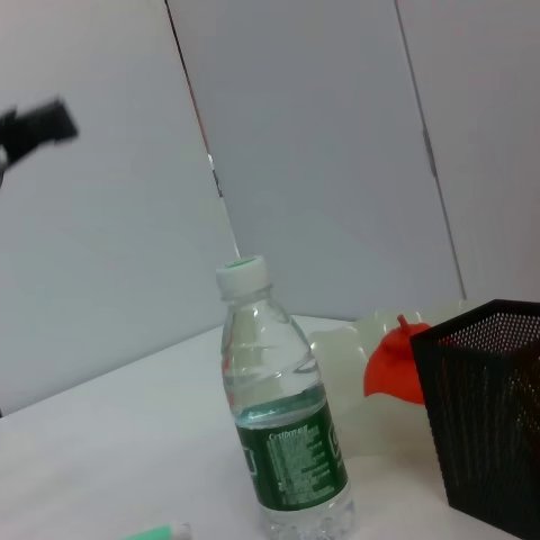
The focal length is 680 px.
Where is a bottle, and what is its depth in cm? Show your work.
Position in the image: (281, 429)
Edge pixels: (232, 415), (324, 390)
Apparent span = √((324 − 232)² + (415 − 390)²) = 95 px
Actual span ≈ 5.8 cm
Depth = focal length × actual span ÷ apparent span = 680 × 5.8 ÷ 95 = 41.5 cm
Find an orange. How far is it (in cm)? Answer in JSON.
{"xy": [392, 361], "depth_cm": 53.1}
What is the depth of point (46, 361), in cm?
92.7
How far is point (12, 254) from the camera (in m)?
0.91
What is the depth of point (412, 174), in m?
0.69
